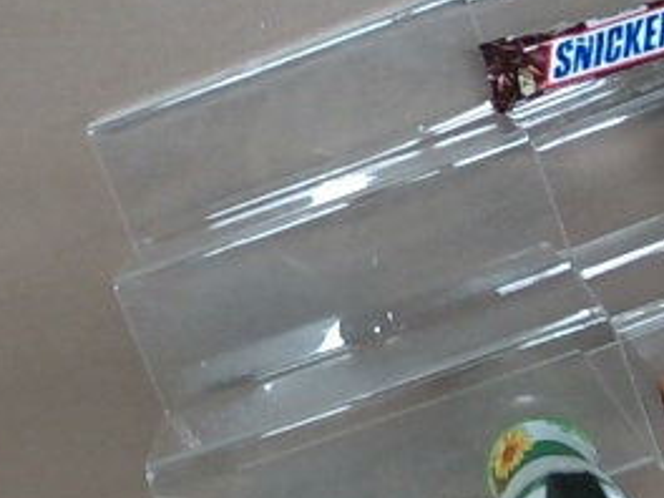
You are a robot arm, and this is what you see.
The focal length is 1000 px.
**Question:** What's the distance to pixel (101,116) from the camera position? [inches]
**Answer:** around 22.6 in

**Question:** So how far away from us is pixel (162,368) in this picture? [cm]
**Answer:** around 59.1 cm

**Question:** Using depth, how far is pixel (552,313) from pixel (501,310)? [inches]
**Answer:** around 1.2 in

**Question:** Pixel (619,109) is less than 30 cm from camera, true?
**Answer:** no

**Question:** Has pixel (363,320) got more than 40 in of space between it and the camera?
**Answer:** no

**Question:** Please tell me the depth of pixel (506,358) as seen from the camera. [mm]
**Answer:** around 494 mm

